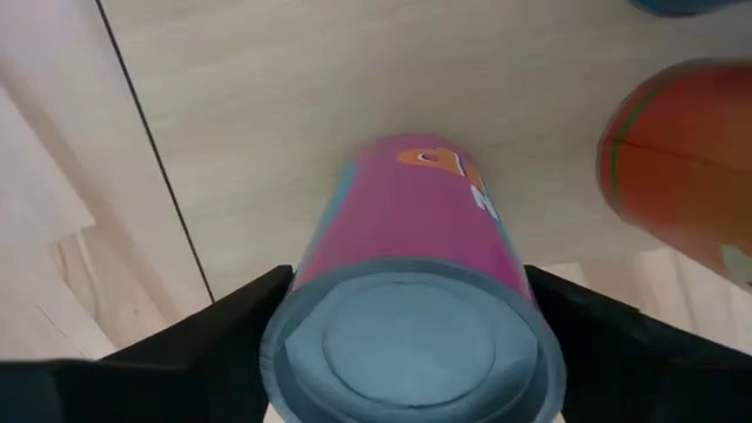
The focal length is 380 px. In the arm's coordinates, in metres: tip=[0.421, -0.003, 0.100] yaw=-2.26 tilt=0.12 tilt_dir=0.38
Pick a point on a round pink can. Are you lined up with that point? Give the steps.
Round pink can: at (410, 254)
Spot straight below the gripper: (410, 277)
Gap right in the picture ≈ 0.000 m
Gap up in the picture ≈ 0.023 m
Picture right, in the arm's axes = (cos(yaw), sin(yaw)) = (cos(-2.26), sin(-2.26)) = (-0.636, -0.772)
Picture up, in the arm's axes = (-sin(yaw), cos(yaw)) = (0.772, -0.636)
Move = gap right × picture right + gap up × picture up = 0.000 × (-0.636, -0.772) + 0.023 × (0.772, -0.636) = (0.018, -0.015) m
Target = tip + move = (0.421, -0.003) + (0.018, -0.015) = (0.439, -0.018) m
Length of the move = √(0.018² + (-0.015)²) = 0.023 m
Lined up (within 0.02 m)? 0.023 ≥ 0.02, so no
